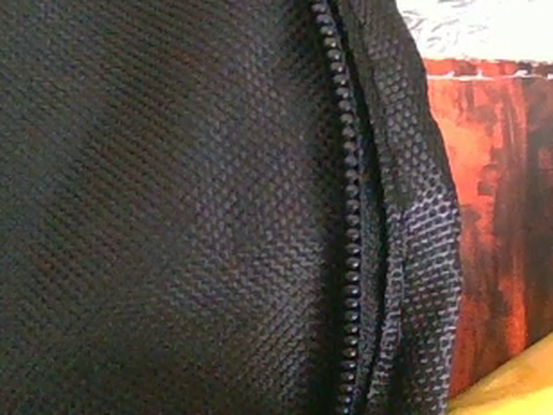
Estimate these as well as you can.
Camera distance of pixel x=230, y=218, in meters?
approximately 0.090 m

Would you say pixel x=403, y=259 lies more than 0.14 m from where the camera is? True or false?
false

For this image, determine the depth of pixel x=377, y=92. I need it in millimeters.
approximately 90 mm

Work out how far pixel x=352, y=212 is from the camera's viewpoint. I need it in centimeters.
approximately 8.8 cm

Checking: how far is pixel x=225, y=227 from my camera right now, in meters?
approximately 0.090 m

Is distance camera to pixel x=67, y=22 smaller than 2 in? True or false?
false

